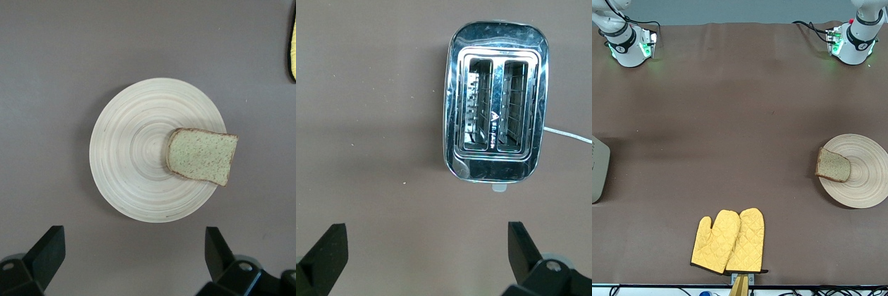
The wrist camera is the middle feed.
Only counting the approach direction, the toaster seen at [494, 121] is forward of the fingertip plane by 26.0 cm.
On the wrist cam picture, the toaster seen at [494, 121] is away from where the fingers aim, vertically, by 4.0 cm up.
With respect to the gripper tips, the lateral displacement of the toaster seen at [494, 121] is 8.9 cm to the right.
